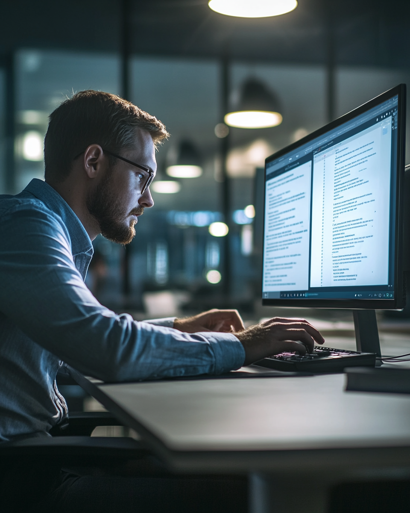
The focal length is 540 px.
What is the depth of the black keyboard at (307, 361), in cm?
100.8
